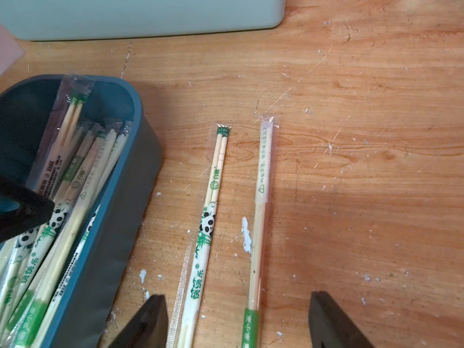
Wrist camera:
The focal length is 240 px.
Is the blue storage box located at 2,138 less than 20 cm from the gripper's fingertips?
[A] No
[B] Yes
A
